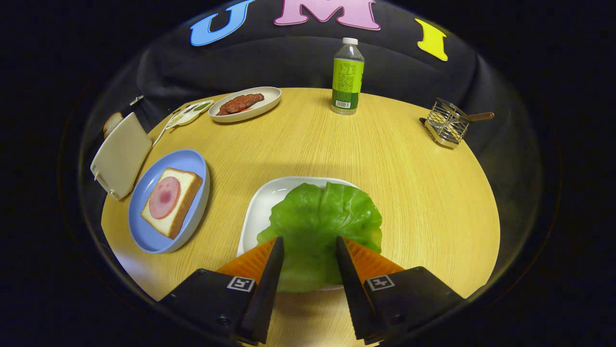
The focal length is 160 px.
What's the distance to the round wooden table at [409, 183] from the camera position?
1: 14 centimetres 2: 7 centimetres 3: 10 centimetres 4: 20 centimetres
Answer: 4
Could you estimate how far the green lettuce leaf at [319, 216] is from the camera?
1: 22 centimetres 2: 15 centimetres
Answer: 2
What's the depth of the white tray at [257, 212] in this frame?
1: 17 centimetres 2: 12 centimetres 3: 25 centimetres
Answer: 1
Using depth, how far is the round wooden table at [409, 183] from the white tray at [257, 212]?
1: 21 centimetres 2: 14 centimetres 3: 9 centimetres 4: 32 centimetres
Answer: 1
